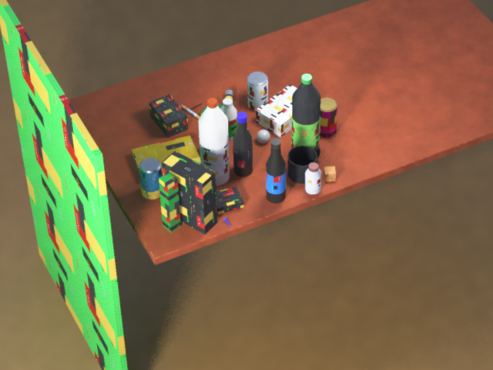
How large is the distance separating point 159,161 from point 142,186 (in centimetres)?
14.1

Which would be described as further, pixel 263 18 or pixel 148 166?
pixel 263 18

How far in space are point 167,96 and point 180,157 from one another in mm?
473

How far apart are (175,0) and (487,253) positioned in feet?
6.181

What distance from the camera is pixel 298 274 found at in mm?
5169

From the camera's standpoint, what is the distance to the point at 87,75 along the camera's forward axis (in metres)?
5.948

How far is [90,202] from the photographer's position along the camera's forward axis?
417.2 cm

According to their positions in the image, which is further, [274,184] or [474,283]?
[474,283]

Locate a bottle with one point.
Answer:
(313, 179)

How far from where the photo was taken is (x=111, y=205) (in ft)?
17.797

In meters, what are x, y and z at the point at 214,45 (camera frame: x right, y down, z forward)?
(-0.132, -0.575, 6.067)

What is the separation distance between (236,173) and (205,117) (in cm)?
26.9

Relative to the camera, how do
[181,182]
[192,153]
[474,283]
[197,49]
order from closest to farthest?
[181,182], [192,153], [474,283], [197,49]

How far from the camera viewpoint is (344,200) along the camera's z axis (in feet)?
17.793

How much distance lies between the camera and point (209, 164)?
447.0 centimetres

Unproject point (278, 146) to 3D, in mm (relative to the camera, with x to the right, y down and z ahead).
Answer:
(94, -113, 4330)

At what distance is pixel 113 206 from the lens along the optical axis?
542.2 cm

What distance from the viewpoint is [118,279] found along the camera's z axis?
203.42 inches
